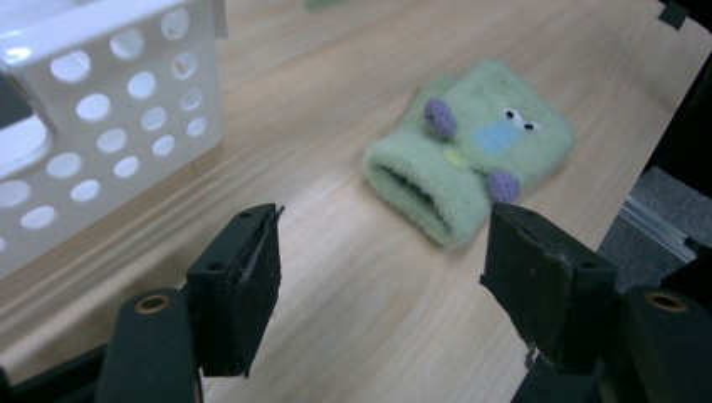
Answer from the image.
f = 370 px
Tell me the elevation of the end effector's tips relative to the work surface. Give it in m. 0.044 m
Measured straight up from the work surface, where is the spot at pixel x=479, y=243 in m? 0.000 m
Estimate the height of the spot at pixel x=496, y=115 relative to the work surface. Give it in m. 0.018 m
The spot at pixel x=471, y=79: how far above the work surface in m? 0.022 m
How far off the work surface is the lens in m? 0.142 m
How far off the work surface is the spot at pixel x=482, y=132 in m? 0.018 m
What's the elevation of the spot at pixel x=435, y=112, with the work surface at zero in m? 0.026 m
